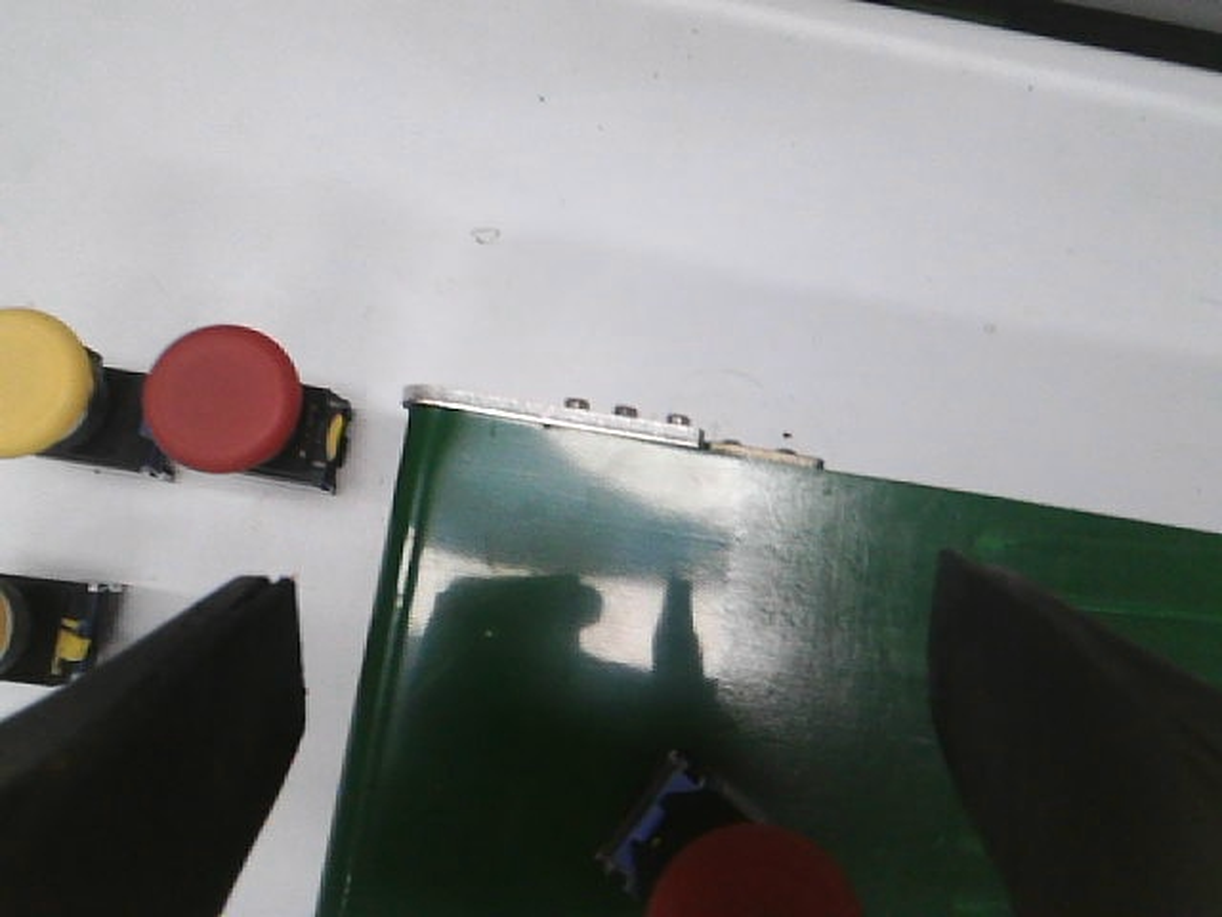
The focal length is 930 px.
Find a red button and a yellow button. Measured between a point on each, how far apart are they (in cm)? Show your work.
Red button: at (222, 390), depth ≈ 24.0 cm
Yellow button: at (44, 358), depth ≈ 24.0 cm
Offset across the image ≈ 4.5 cm
Depth offset = 24.0 − 24.0 = 0.0 cm
Straight-line distance = √(offset across the image² + depth offset²) = √(4.5² + 0.0²) = 4.5 cm
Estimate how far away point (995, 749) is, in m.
0.092
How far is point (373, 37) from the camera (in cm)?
34.0
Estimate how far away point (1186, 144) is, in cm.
35.2
